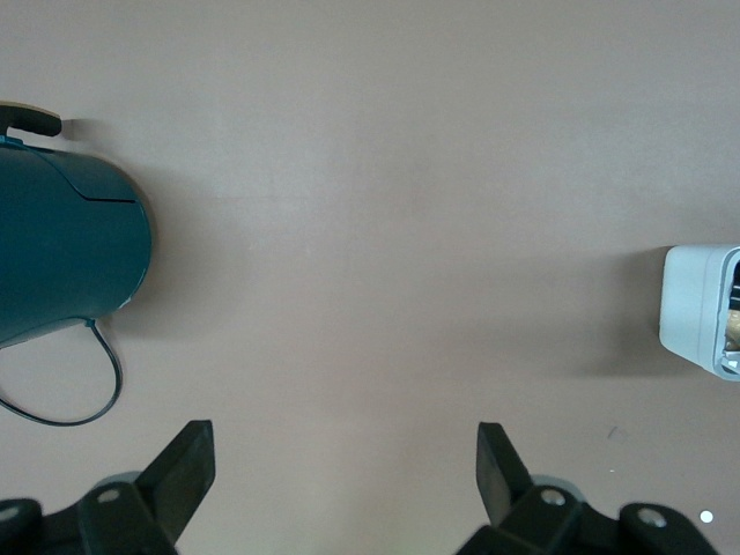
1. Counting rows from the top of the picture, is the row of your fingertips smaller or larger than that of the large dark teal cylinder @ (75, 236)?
larger
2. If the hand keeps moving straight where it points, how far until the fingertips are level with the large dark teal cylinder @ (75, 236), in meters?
roughly 0.312m
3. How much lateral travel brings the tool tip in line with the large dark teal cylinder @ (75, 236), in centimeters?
left: 30.4cm
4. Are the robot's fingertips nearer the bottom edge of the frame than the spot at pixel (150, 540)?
no
